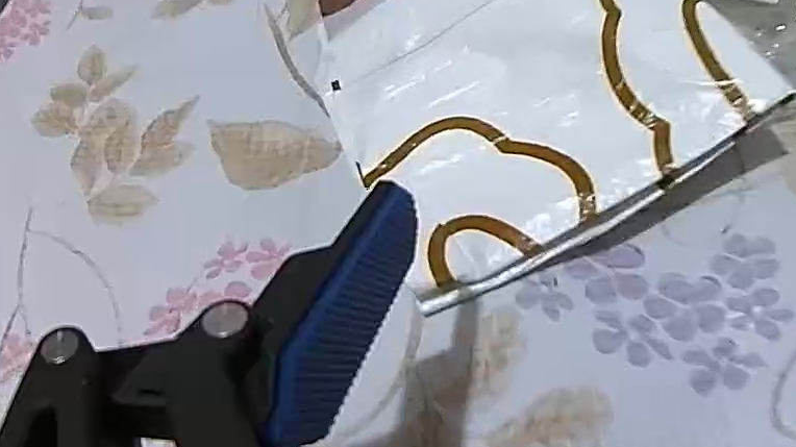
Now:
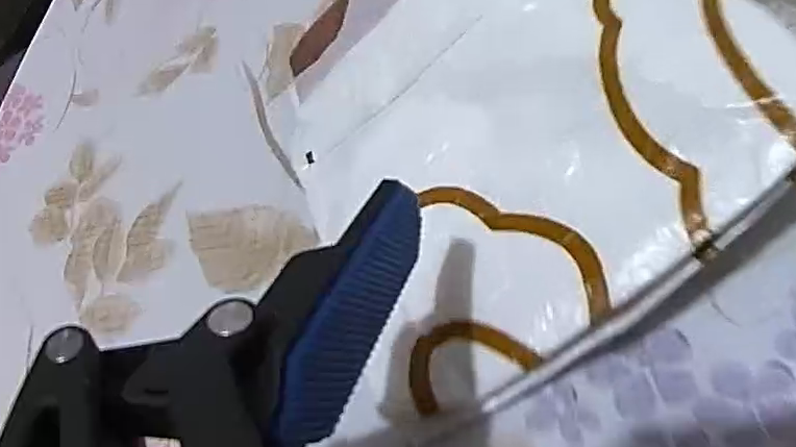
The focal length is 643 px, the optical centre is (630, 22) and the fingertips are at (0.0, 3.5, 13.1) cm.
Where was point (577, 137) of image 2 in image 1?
[579, 90]
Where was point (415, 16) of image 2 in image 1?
out of view
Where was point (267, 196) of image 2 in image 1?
[289, 115]
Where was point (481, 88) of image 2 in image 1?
[501, 45]
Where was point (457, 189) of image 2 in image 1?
[475, 119]
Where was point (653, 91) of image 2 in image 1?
[641, 65]
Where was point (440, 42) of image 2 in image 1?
[465, 7]
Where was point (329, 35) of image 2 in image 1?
out of view
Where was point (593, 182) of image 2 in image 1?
[588, 125]
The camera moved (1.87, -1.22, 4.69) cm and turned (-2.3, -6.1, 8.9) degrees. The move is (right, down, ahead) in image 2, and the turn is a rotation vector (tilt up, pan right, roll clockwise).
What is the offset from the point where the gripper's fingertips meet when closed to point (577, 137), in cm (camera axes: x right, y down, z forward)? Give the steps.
Match in image 1: (579, 90)
Lens distortion: small
Corrected for the turn = (579, 90) rotated by (2.3, 6.1, -8.9) degrees = (656, 66)
Shift in x = 656 − 577 = 79 px
Pixels from centre = 656 − 630 = 26 px
Depth = (focal length × move right − pixels from centre × move ahead) / shift = (643 × 1.87 − 26 × 4.69) / 79 = (1202.41 − 121.94) / 79 = 1080.47 / 79 = 13.7 cm
Right of the camera = (x − centre x) × depth / focal length = (577 − 630) × 13.7 / 643 = -1.1 cm
Down from the camera = (y − centre y) × depth / focal length = (137 − 22) × 13.7 / 643 = 2.5 cm
From the fingertips = (right, down, depth) − fingertips = (-1.1, 2.5, 13.7) − (0.0, 3.5, 13.1) = (-1.1, -1.0, 0.6) cm
Between the fingers? maybe
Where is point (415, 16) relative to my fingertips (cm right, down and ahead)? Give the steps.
Match in image 1: out of view, so can't triangulate
Depth by eye ≈ 17.7 cm
Right of the camera ≈ -6.2 cm
Down from the camera ≈ -0.2 cm
From the fingertips = (right, down, depth) − fingertips = (-6.2, -0.2, 17.7) − (0.0, 3.5, 13.1) = (-6.2, -3.7, 4.6) cm
Between the fingers? no
